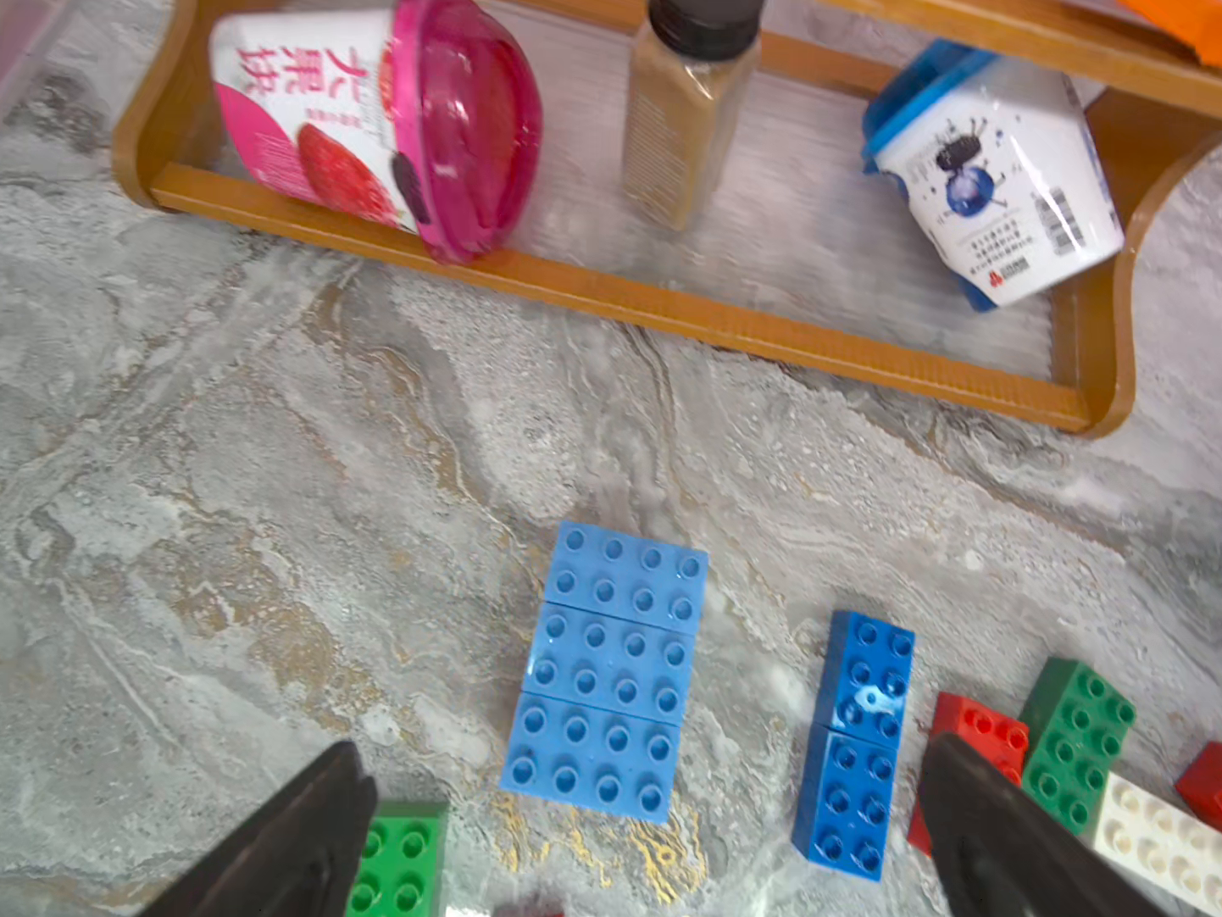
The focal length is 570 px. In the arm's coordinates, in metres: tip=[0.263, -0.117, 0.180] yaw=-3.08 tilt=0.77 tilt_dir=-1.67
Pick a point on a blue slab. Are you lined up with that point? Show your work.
Blue slab: at (628, 578)
Spot straight below the gripper: (598, 684)
Error right in the picture ≈ 0.011 m
Error up in the picture ≈ 0.037 m
Picture right, in the arm's axes = (cos(yaw), sin(yaw)) = (cos(-3.08), sin(-3.08)) = (-0.998, -0.062)
Picture up, in the arm's axes = (-sin(yaw), cos(yaw)) = (0.062, -0.998)
Move = error right × picture right + error up × picture up = 0.011 × (-0.998, -0.062) + 0.037 × (0.062, -0.998) = (-0.009, -0.038) m
New position = tip + move = (0.263, -0.117) + (-0.009, -0.038) = (0.254, -0.155) m
Length of the move = √((-0.009)² + (-0.038)²) = 0.039 m
Lined up (within 0.02 m)? 0.039 ≥ 0.02, so no
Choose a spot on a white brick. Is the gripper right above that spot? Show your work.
White brick: at (1147, 836)
Spot straight below the gripper: (598, 684)
Error right in the picture ≈ 0.241 m
Error up in the picture ≈ -0.064 m
Picture right, in the arm's axes = (cos(yaw), sin(yaw)) = (cos(-3.08), sin(-3.08)) = (-0.998, -0.062)
Picture up, in the arm's axes = (-sin(yaw), cos(yaw)) = (0.062, -0.998)
Move = error right × picture right + error up × picture up = 0.241 × (-0.998, -0.062) + (-0.064) × (0.062, -0.998) = (-0.244, 0.049) m
New position = tip + move = (0.263, -0.117) + (-0.244, 0.049) = (0.019, -0.068) m
Length of the move = √((-0.244)² + 0.049²) = 0.249 m
Lined up (within 0.02 m)? 0.249 ≥ 0.02, so no
